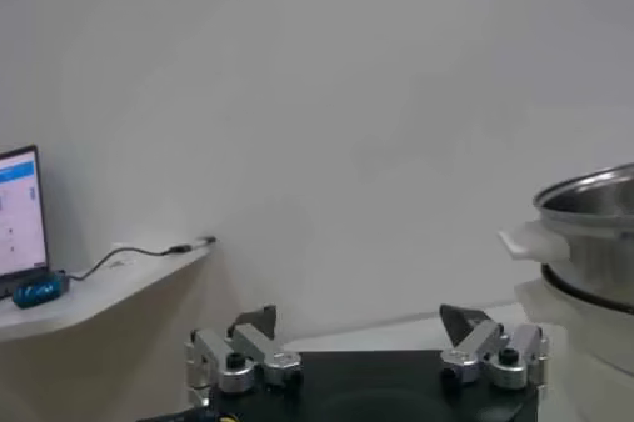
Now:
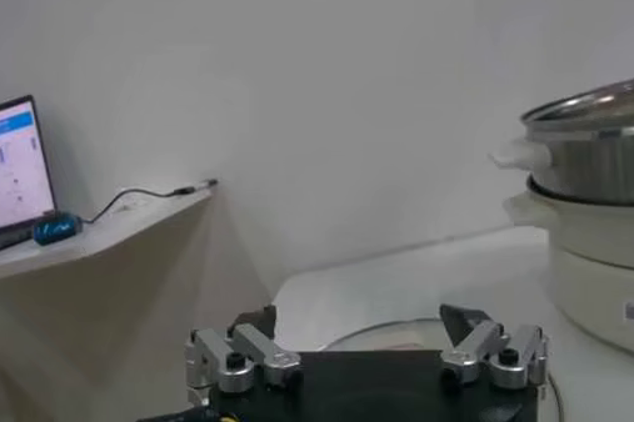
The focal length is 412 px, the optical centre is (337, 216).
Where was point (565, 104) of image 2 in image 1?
[581, 182]
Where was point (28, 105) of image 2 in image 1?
[31, 155]
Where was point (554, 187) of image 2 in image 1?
[574, 282]
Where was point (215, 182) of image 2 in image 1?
[213, 240]
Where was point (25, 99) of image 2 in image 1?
[28, 149]
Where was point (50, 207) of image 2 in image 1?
[42, 260]
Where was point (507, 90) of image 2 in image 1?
[517, 158]
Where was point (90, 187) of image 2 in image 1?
[86, 240]
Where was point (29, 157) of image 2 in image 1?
[26, 207]
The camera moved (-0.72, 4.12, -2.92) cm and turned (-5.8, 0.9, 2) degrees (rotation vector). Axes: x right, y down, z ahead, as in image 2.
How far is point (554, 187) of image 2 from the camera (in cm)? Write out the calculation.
Same point in image 1: (574, 282)
Lens distortion: small
With the camera's turn undone = (574, 282) rotated by (5.8, -0.9, -2) degrees = (565, 231)
Shift in y = 231 - 187 = 44 px
Pixels from centre = 231 - 216 = 15 px
Depth = (focal length × move down - pixels from centre × move ahead) / shift = (412 × 4.12 - 15 × (-2.92)) / 44 = (1697.44 - (-43.8)) / 44 = 1741.24 / 44 = 39.6 cm
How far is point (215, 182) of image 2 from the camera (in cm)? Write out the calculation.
Same point in image 1: (213, 240)
Lens distortion: small
With the camera's turn undone = (213, 240) rotated by (5.8, -0.9, -2) degrees = (206, 203)
Shift in y = 203 - 182 = 21 px
Pixels from centre = 203 - 216 = -13 px
Depth = (focal length × move down - pixels from centre × move ahead) / shift = (412 × 4.12 - (-13) × (-2.92)) / 21 = (1697.44 - 37.96) / 21 = 1659.48 / 21 = 79.0 cm
